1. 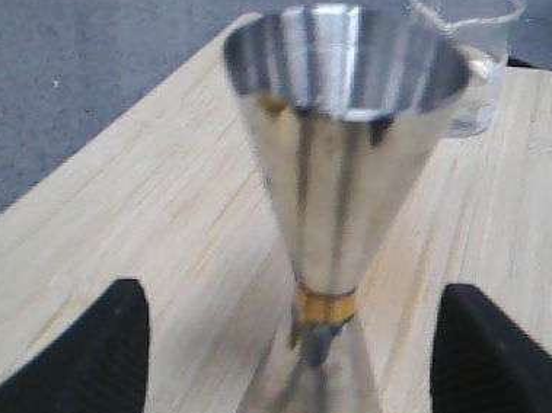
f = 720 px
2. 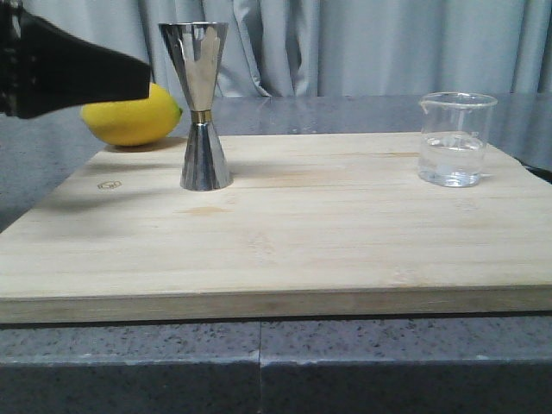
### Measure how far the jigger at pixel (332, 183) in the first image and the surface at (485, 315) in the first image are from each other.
4.0 cm

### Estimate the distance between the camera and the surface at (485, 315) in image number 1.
10.4 cm

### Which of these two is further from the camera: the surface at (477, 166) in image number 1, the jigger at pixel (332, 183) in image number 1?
the surface at (477, 166) in image number 1

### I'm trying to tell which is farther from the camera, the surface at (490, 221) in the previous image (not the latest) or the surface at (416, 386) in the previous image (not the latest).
the surface at (490, 221) in the previous image (not the latest)

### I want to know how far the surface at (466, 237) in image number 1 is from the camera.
27.1 cm

